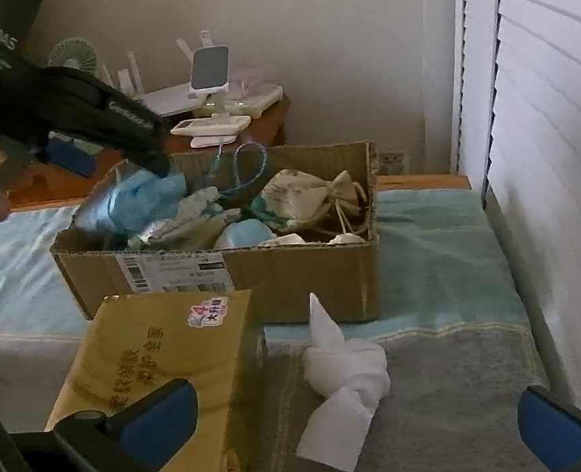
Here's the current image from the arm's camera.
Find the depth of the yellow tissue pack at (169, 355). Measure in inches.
Looks like 9.3 inches.
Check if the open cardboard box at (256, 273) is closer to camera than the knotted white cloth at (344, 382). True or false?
False
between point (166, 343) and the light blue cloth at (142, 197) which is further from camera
My answer is the light blue cloth at (142, 197).
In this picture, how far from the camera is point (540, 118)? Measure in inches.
The depth is 12.3 inches.
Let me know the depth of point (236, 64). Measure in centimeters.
Point (236, 64) sits about 97.5 centimeters away.
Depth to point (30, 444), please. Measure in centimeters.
Around 7.6 centimeters.
